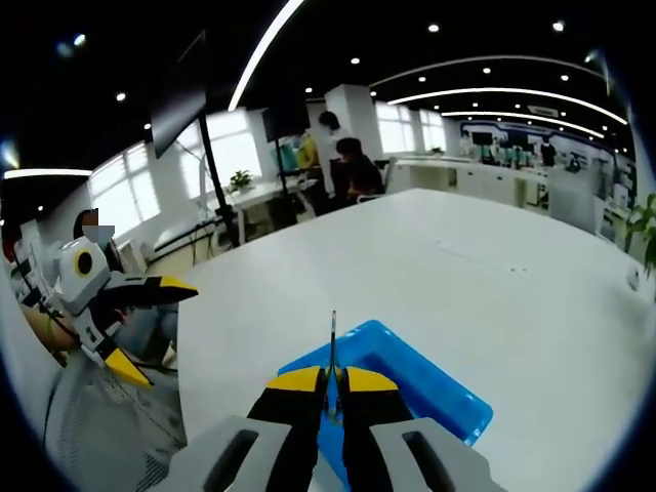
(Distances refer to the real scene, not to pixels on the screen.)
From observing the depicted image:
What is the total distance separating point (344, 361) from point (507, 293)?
303 millimetres

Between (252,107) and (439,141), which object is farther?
(439,141)

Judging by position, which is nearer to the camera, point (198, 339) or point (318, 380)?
point (318, 380)

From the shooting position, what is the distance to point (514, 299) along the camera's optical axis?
0.26 meters

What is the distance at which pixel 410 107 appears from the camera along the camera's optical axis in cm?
464.3

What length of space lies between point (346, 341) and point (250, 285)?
0.996ft

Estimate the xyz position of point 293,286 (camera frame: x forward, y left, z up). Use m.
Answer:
(0.423, 0.074, -0.046)

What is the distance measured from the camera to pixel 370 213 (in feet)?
2.52

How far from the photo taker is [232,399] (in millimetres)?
211

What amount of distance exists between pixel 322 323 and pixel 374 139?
4405 mm

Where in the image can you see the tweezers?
(332, 342)

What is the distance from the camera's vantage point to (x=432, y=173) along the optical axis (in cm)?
301.7

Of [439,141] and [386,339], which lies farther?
[439,141]

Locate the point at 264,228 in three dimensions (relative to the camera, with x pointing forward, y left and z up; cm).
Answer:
(285.0, 90.4, 48.6)

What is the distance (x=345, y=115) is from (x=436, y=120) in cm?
396.5

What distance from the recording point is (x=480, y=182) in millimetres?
1951

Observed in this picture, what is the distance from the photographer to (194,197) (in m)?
3.30

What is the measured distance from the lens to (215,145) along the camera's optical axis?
3.21 m
